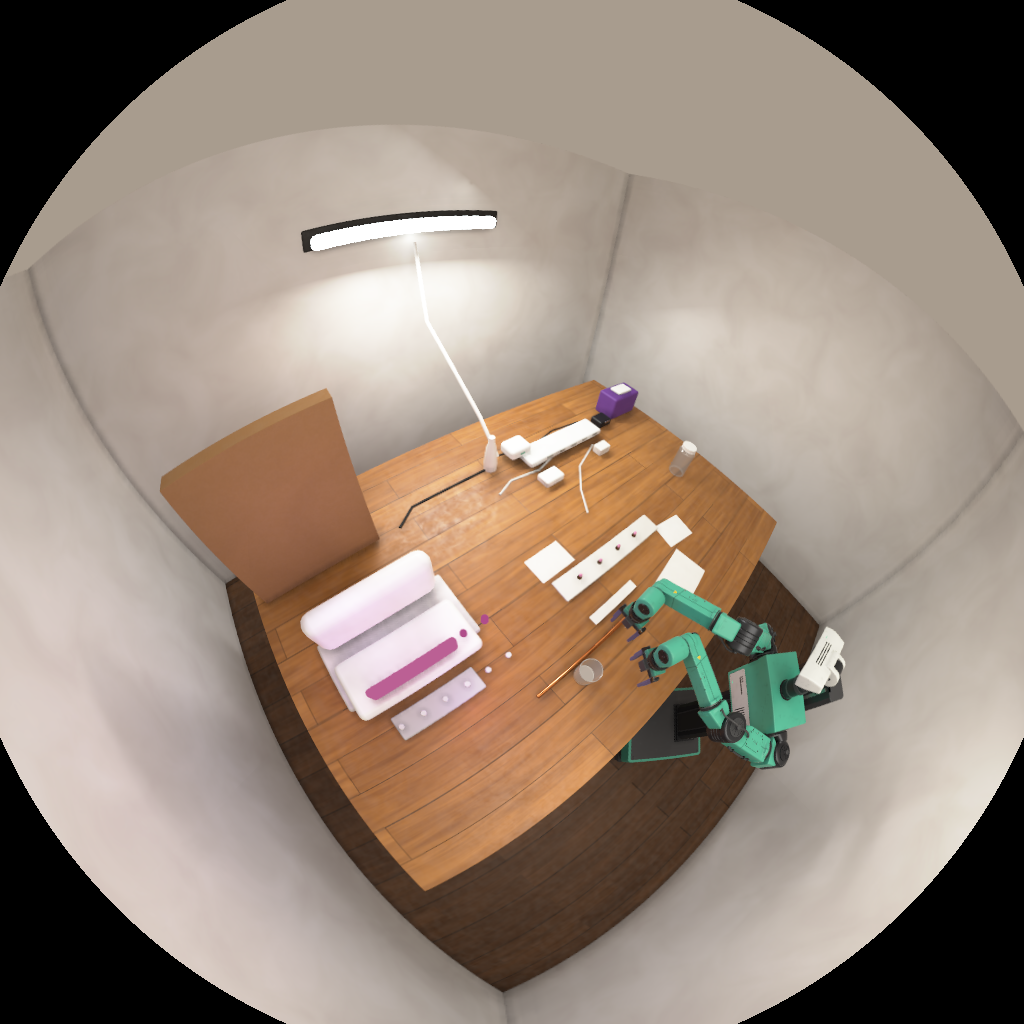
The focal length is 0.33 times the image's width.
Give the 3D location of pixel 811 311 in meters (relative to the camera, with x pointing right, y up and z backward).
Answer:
(1.852, 1.240, -1.224)

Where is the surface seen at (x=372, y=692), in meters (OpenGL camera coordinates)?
(-0.414, -0.535, -0.842)

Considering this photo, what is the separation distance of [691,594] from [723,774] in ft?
5.534

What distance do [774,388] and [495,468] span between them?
6.519ft

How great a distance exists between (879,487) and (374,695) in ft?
9.782

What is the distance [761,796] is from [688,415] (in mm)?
2779

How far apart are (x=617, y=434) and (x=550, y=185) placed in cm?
170.9

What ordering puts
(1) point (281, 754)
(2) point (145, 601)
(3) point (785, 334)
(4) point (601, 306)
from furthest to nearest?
1. (4) point (601, 306)
2. (3) point (785, 334)
3. (1) point (281, 754)
4. (2) point (145, 601)

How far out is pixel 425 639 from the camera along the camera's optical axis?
3.440 ft

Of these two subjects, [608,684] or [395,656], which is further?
[608,684]

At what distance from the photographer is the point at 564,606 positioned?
1250mm

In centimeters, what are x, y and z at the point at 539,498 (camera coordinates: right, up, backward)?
(12.9, 6.3, -157.6)

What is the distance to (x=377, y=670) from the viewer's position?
0.959 m

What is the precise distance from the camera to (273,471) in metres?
0.810

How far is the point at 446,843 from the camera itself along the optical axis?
675 millimetres

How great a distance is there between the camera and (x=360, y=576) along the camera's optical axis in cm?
124.0

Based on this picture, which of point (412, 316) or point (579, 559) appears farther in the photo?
point (412, 316)

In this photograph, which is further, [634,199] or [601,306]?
[601,306]

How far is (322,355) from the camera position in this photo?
143.1 cm

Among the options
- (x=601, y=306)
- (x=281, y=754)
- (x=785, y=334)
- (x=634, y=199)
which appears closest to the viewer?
(x=281, y=754)

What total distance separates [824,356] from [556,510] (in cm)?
202.1

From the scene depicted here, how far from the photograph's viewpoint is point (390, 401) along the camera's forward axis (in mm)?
1940

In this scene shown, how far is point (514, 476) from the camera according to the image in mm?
1650
